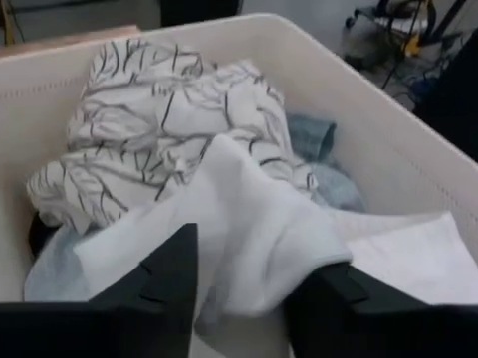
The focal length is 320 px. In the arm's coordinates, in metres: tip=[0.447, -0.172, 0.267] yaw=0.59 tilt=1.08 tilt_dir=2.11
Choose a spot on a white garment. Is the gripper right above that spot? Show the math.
White garment: pixel (250, 239)
Going straight down, the gripper lands at: (236, 236)
Gap right in the image ≈ 0.002 m
Gap up in the image ≈ -0.007 m
Image right, in the arm's axes = (cos(yaw), sin(yaw)) = (cos(0.59), sin(0.59)) = (0.831, 0.556)
Image up, in the arm's axes = (-sin(yaw), cos(yaw)) = (-0.556, 0.831)
Move = gap right · image right + gap up · image up = 0.002 · (0.831, 0.556) + (-0.007) · (-0.556, 0.831) = (0.006, -0.005) m
New position = tip + move = (0.447, -0.172) + (0.006, -0.005) = (0.453, -0.177) m
Length of the move = √(0.006² + (-0.005)²) = 0.008 m
Lined up (within 0.02 m)? 0.008 < 0.02, so yes
